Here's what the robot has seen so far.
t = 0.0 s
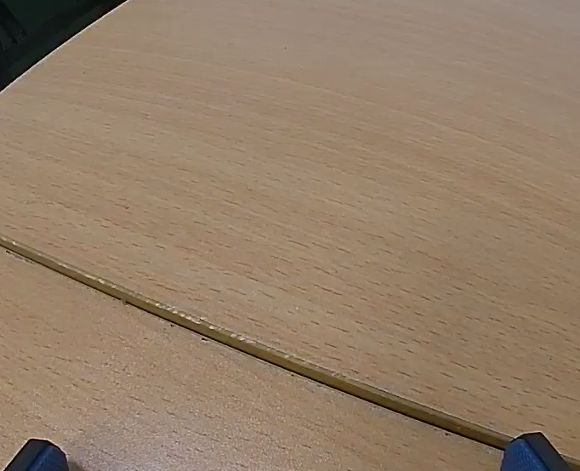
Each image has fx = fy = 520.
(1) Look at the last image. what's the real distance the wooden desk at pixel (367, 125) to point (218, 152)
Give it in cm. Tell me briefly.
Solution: Measured in 3D, the distance from the wooden desk at pixel (367, 125) to point (218, 152) is 5.4 centimetres.
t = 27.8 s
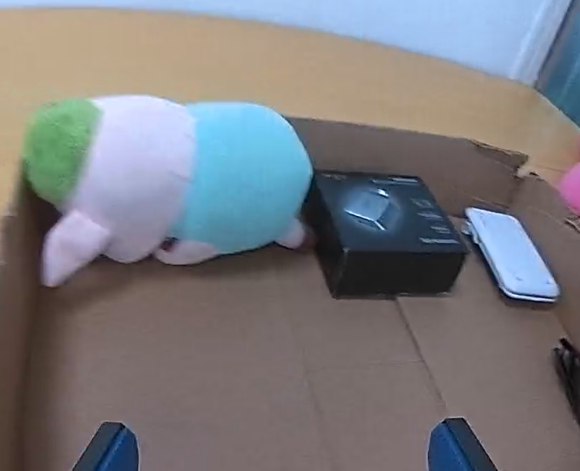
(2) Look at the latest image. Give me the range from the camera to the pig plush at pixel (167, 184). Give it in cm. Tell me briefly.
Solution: The camera sees the pig plush at pixel (167, 184) at a depth of 29.2 centimetres.
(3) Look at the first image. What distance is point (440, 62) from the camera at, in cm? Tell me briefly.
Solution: Point (440, 62) sits 21.9 centimetres from the camera.
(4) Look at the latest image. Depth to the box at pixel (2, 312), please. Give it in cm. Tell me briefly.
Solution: From where the picture was taken, the box at pixel (2, 312) is about 21.4 centimetres away.
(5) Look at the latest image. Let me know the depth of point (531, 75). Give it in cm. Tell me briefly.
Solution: Point (531, 75) lies at roughly 108.8 centimetres from the camera.
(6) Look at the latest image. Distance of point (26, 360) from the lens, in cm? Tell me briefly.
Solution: Point (26, 360) has a depth from the camera of 25.7 centimetres.
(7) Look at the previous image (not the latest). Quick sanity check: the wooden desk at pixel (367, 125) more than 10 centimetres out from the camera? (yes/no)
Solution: yes
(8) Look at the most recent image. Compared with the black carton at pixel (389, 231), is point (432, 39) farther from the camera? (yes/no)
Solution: yes
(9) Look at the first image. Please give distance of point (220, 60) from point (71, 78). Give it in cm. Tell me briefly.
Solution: Taking depth into account, point (220, 60) and point (71, 78) are 7.1 centimetres apart.
